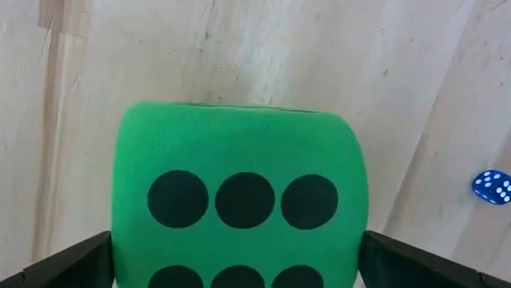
Q1. Suppose the bright green die at pixel (236, 233) is dragged straight away from the tiny blue die at pixel (495, 186). Which way does it move in the camera's view, right or left?
A1. Left

Q2. Suppose something hits the bright green die at pixel (236, 233) on the side next to the tiny blue die at pixel (495, 186). Does the bright green die at pixel (236, 233) move right or left in the image?
A2. Left

Q3. Does `assert z(the bright green die at pixel (236, 233)) >= z(the tiny blue die at pixel (495, 186))` pass, with z the distance along the camera's optical axis?
A3. No

